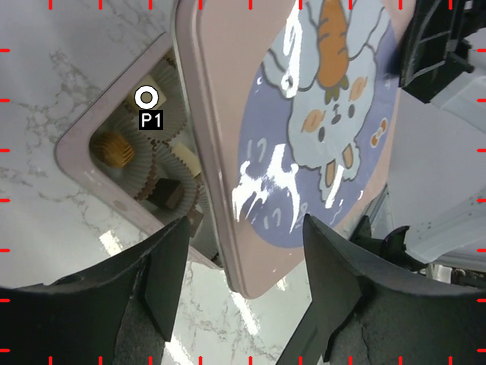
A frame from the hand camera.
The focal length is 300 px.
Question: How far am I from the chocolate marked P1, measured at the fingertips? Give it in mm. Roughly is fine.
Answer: 166

